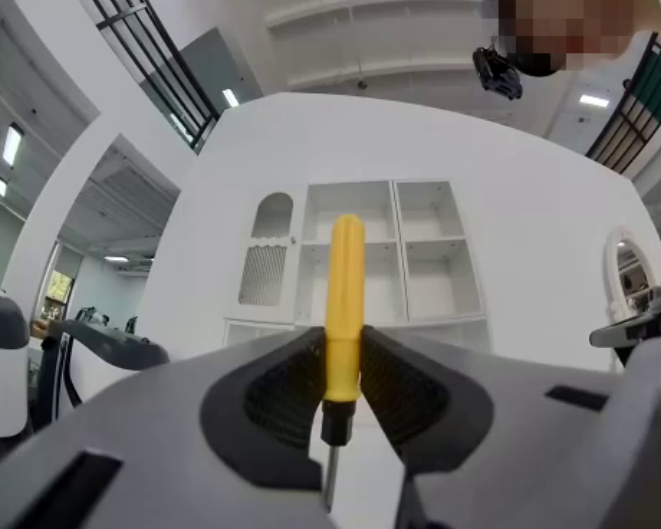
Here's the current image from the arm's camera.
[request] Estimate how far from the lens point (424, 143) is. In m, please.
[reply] Estimated at 1.27 m.
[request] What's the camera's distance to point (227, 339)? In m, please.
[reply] Roughly 0.80 m.
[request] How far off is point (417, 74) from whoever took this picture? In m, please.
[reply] Close to 3.25 m.
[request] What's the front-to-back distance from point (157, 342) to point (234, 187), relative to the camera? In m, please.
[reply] Depth difference is 0.30 m.
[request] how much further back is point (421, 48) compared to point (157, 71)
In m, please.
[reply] I'd say 1.51 m.
